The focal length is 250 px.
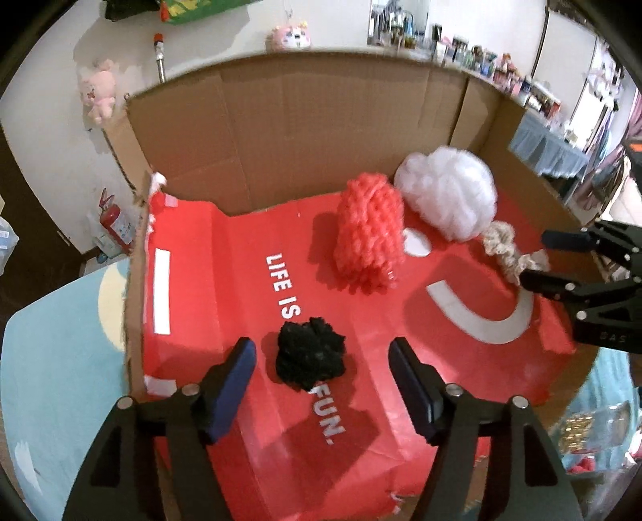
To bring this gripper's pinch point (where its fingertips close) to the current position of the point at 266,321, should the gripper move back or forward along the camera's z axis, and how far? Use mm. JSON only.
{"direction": "forward", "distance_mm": 32}

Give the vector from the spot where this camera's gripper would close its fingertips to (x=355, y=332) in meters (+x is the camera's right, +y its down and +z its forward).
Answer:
(0.023, 0.002, 0.030)

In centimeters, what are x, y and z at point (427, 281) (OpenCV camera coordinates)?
(8.4, 0.3, 18.3)

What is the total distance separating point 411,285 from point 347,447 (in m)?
0.12

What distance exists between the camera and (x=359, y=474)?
0.11 m

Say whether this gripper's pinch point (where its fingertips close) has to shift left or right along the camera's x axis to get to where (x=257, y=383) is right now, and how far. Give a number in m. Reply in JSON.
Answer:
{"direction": "left", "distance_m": 0.039}

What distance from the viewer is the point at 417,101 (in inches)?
6.30

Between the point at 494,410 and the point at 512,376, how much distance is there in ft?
0.41

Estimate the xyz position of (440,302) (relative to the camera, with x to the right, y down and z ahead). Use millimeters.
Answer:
(91, 19, 172)

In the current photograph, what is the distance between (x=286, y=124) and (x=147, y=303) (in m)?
0.15

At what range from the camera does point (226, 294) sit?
15.8cm

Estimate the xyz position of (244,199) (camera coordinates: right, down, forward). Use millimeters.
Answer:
(-67, -69, 200)

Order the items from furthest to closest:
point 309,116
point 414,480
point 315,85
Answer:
point 309,116, point 315,85, point 414,480

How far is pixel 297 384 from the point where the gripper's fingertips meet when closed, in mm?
37

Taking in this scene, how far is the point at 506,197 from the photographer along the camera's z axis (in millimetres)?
220

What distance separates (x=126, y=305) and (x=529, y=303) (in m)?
0.31

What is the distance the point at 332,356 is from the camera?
0.412ft

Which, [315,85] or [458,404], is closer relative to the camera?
[458,404]

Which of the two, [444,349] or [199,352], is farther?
[444,349]

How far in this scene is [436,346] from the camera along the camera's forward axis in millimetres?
155

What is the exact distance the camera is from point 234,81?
0.368 ft

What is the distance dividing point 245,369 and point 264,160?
15.3 cm

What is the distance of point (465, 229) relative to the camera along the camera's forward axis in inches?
6.99

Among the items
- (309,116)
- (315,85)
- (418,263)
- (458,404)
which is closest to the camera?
(458,404)

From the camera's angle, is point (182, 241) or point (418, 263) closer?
point (182, 241)

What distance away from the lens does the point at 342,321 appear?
0.17 m

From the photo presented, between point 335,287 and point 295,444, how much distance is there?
0.11 m
